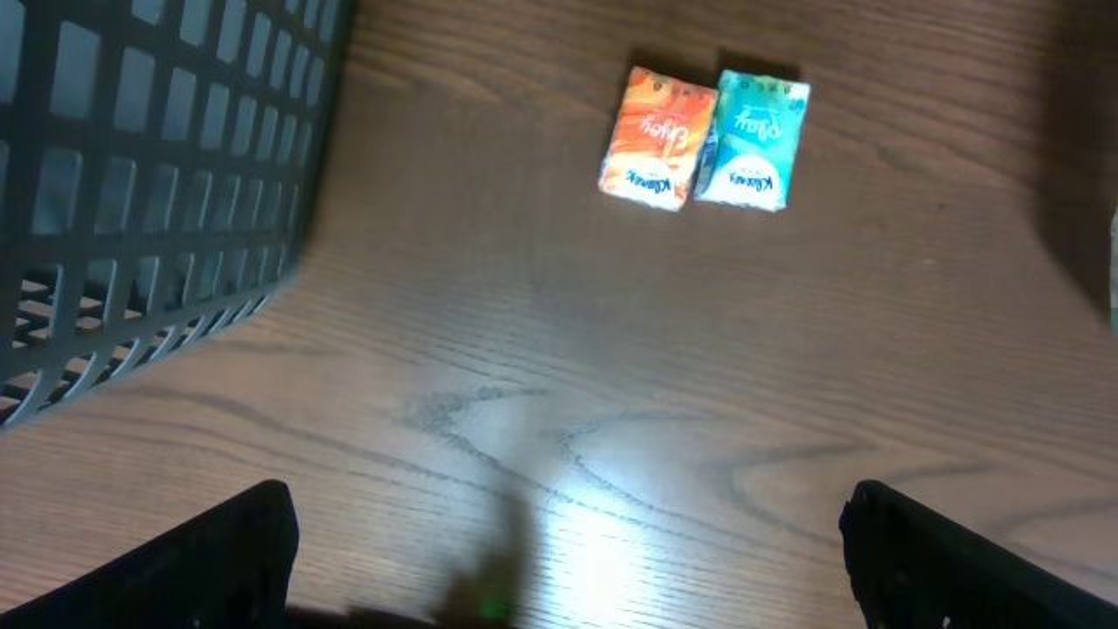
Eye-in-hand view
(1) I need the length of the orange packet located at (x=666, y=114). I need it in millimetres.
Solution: 73 millimetres
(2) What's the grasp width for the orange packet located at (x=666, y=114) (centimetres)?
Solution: 5.0 centimetres
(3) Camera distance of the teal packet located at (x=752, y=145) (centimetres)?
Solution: 32.5 centimetres
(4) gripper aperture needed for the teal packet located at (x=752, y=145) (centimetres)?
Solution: 5.0 centimetres
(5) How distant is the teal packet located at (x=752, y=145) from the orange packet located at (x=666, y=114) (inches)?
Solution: 2.1 inches
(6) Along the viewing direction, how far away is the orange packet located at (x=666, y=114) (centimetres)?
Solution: 33.0 centimetres
